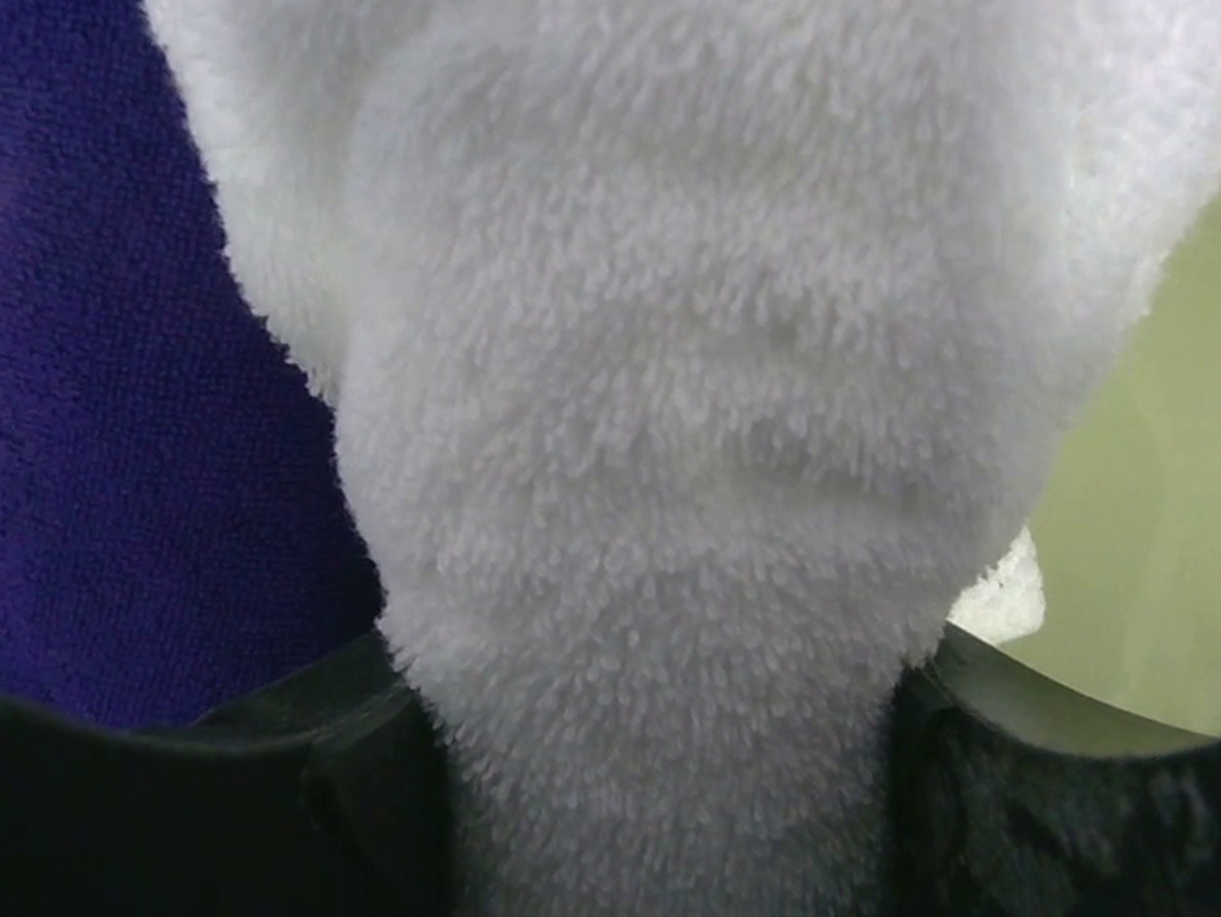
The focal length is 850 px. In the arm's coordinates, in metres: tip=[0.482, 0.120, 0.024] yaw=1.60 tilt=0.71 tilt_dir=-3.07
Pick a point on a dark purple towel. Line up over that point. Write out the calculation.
Dark purple towel: at (95, 407)
Going straight down, the gripper lands at: (674, 554)
Error right in the picture ≈ -0.083 m
Error up in the picture ≈ 0.029 m
Picture right, in the arm's axes = (cos(yaw), sin(yaw)) = (cos(1.60), sin(1.60)) = (-0.029, 1.000)
Picture up, in the arm's axes = (-sin(yaw), cos(yaw)) = (-1.000, -0.029)
Move = error right × picture right + error up × picture up = -0.083 × (-0.029, 1.000) + 0.029 × (-1.000, -0.029) = (-0.027, -0.084) m
Goal = tip + move = (0.482, 0.120) + (-0.027, -0.084) = (0.455, 0.036) m
Distance to move = √((-0.027)² + (-0.084)²) = 0.088 m
Lined up before moving (within 0.02 m)? 0.088 ≥ 0.02, so no
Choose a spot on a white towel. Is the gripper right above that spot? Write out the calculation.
White towel: at (664, 427)
Going straight down, the gripper lands at: (674, 554)
Error right in the picture ≈ 0.003 m
Error up in the picture ≈ 0.033 m
Picture right, in the arm's axes = (cos(yaw), sin(yaw)) = (cos(1.60), sin(1.60)) = (-0.029, 1.000)
Picture up, in the arm's axes = (-sin(yaw), cos(yaw)) = (-1.000, -0.029)
Move = error right × picture right + error up × picture up = 0.003 × (-0.029, 1.000) + 0.033 × (-1.000, -0.029) = (-0.033, 0.002) m
Goal = tip + move = (0.482, 0.120) + (-0.033, 0.002) = (0.449, 0.122) m
Distance to move = √((-0.033)² + 0.002²) = 0.033 m
Lined up (within 0.02 m)? 0.033 ≥ 0.02, so no
